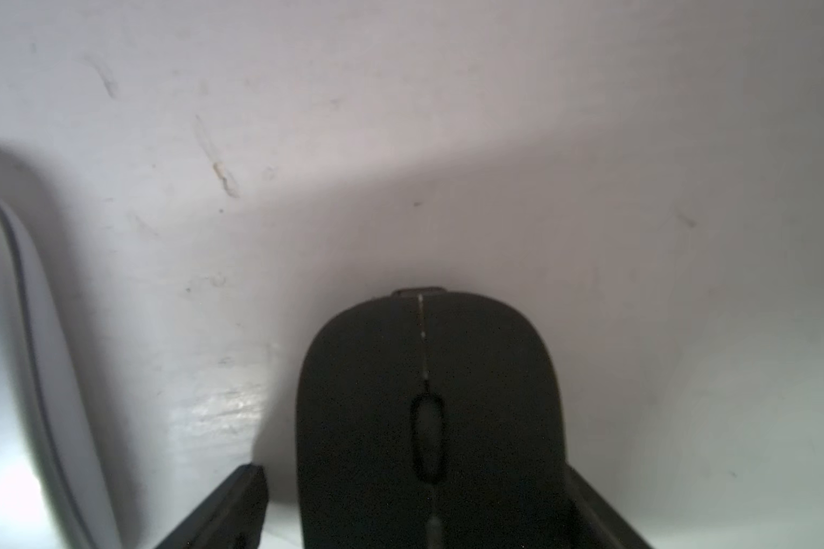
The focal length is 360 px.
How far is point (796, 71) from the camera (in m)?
0.08
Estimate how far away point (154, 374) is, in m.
0.09
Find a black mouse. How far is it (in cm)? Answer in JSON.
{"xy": [458, 505], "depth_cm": 7.1}
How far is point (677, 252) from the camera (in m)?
0.09
